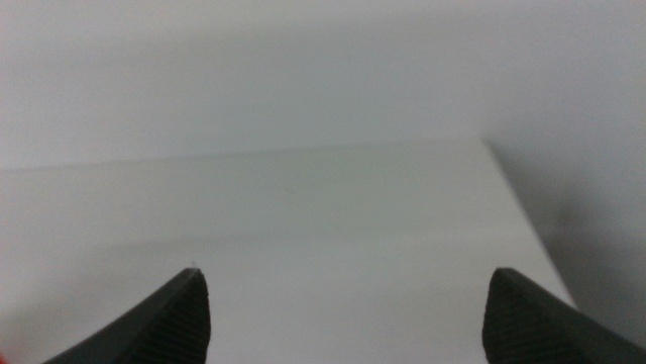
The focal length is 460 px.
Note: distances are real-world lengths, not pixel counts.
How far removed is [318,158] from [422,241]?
20.3 centimetres

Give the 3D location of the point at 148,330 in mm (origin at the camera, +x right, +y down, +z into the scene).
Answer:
(-32, 27, 86)

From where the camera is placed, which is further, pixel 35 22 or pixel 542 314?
pixel 35 22

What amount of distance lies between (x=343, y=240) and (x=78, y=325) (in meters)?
0.261

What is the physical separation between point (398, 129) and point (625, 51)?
277 mm

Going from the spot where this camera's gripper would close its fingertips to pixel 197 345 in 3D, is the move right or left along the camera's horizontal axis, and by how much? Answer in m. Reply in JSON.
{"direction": "left", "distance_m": 0.036}

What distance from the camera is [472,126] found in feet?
2.026

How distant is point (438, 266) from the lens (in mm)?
439

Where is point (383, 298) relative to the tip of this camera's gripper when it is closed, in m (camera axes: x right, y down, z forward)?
(0.053, 0.071, 0.293)

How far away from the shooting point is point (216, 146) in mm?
634

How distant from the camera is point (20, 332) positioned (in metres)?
0.410

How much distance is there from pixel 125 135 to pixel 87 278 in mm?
231

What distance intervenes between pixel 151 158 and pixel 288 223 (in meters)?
0.257

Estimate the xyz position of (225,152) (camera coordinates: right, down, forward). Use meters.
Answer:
(-0.127, -0.045, 0.640)

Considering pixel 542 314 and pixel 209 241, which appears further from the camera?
pixel 209 241

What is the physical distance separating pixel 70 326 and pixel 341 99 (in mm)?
391

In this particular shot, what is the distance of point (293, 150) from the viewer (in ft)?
2.083

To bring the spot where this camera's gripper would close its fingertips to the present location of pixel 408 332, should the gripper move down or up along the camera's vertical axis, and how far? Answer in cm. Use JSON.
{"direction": "down", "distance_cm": 9.1}

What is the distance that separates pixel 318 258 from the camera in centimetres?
46.0

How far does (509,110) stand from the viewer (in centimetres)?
60.3

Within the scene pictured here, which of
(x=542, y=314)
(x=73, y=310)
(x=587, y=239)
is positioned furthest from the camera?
(x=587, y=239)

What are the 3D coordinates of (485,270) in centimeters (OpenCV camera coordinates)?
(15.9, 8.1, 43.1)

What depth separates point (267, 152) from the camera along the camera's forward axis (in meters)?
0.635

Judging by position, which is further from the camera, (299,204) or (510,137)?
(510,137)

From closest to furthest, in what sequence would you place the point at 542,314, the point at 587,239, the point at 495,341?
the point at 542,314 → the point at 495,341 → the point at 587,239

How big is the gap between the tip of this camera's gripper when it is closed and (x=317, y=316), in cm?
29.5

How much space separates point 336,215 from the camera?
20.17 inches
